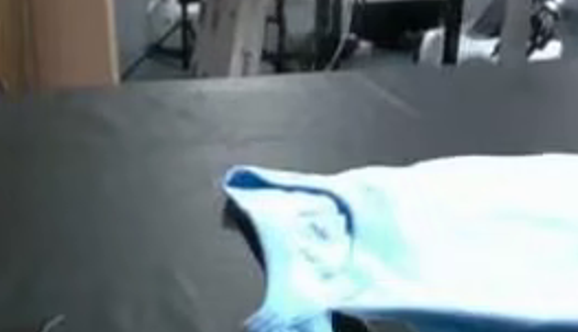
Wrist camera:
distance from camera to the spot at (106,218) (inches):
18
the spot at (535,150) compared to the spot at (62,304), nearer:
spot at (62,304)
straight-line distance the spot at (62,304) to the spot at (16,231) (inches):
4
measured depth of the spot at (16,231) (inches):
17
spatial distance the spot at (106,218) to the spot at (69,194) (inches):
2
